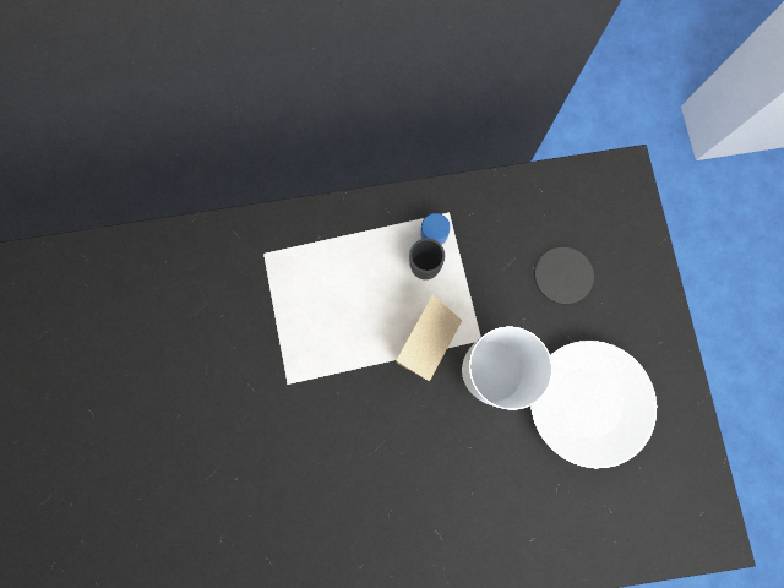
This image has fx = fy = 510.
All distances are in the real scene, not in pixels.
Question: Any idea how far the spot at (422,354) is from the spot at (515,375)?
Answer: ~0.145m

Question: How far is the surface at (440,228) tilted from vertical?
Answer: ~89 degrees

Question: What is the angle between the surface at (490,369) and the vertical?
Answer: ~90 degrees

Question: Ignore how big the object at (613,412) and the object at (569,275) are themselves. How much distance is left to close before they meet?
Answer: ~0.062m

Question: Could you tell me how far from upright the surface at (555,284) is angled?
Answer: ~90 degrees

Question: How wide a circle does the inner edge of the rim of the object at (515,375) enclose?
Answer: ~0.099m

